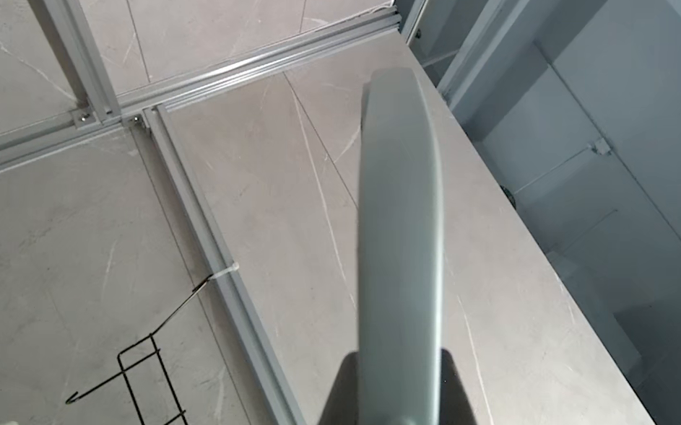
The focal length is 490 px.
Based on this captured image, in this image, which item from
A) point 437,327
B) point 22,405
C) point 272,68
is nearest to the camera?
point 437,327

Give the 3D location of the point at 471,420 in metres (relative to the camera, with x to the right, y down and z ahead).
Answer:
(0.020, 0.028, 0.078)

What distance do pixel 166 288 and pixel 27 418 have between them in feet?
0.596

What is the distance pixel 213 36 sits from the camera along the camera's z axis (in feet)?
2.379

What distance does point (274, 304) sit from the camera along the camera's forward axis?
2.388 feet

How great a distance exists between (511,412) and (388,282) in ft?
2.413

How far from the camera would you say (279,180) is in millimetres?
783

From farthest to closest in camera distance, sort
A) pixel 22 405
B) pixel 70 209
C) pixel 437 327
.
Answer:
pixel 70 209 → pixel 22 405 → pixel 437 327

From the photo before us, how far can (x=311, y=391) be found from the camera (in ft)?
2.307

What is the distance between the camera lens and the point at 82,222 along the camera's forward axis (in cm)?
72.4

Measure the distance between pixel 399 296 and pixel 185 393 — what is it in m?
0.669

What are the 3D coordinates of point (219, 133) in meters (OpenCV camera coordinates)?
(-0.188, -0.124, 0.790)

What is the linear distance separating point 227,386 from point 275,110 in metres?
0.383

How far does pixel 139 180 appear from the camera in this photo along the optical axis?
752 millimetres

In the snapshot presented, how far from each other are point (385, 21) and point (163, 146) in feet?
1.474

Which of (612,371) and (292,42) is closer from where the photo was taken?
(612,371)

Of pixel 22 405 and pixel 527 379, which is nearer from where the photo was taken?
pixel 22 405

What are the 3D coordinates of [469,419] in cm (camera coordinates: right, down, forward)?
(2.0, 2.8, 7.8)

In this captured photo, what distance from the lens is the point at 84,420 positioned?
662 mm

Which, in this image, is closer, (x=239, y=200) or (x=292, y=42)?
(x=239, y=200)

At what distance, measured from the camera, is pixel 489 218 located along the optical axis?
80.7 cm

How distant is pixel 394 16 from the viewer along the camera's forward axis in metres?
0.895

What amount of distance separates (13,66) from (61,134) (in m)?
0.138
